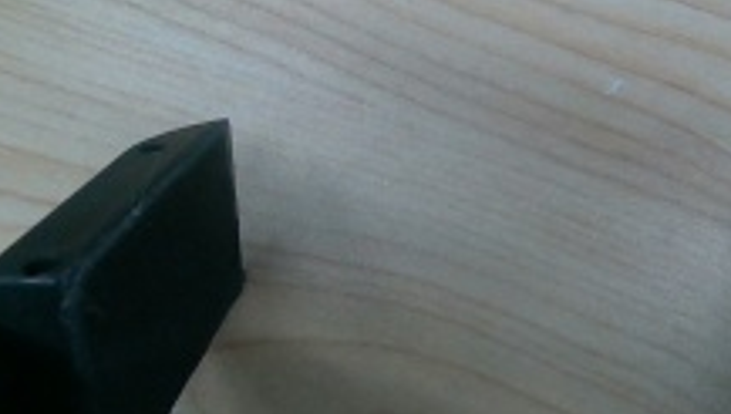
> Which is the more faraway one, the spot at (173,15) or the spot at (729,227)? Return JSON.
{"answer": "spot at (173,15)"}
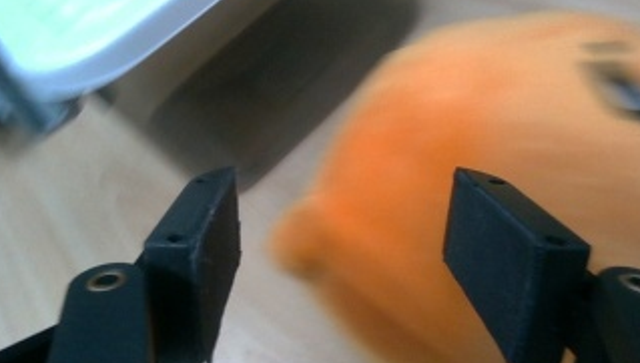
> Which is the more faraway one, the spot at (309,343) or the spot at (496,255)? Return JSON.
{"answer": "spot at (309,343)"}
